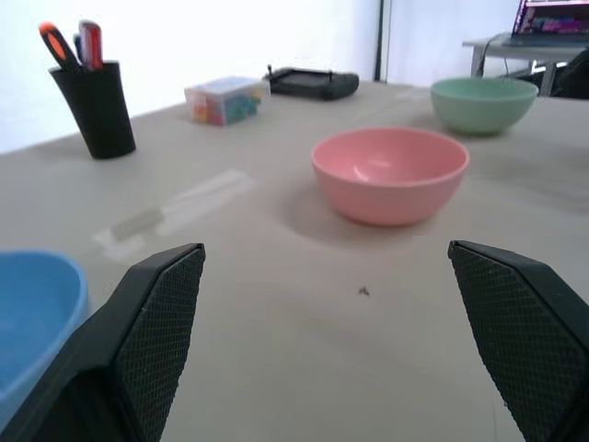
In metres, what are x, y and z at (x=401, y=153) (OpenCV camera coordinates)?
(0.112, -0.074, 0.379)

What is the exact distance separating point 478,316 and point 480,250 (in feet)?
0.054

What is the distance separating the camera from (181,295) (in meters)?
0.085

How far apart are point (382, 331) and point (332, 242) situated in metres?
0.102

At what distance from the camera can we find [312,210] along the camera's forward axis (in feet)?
1.178

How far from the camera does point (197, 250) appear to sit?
10.0 centimetres

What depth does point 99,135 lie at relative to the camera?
20.70 inches

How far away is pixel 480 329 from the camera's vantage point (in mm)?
88

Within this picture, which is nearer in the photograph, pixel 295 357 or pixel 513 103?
pixel 295 357

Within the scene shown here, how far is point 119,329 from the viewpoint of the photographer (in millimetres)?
61

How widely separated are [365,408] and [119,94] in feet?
1.738

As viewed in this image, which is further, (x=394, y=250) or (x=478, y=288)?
(x=394, y=250)

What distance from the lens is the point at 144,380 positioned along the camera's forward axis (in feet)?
0.212

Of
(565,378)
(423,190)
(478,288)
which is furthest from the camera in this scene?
(423,190)

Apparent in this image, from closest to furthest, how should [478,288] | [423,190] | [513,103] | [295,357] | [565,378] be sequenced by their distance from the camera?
[565,378] < [478,288] < [295,357] < [423,190] < [513,103]

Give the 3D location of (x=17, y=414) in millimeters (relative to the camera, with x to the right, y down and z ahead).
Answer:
(-40, 28, 52)

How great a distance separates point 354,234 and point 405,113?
0.381 metres

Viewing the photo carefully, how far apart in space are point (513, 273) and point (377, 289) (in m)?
0.188

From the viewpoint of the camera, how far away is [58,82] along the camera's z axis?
1.626 ft

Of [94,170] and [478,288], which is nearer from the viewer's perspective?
[478,288]

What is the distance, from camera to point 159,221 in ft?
1.225

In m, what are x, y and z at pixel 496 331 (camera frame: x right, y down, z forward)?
(0.045, 0.024, 0.081)

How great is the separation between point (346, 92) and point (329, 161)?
42.5 cm
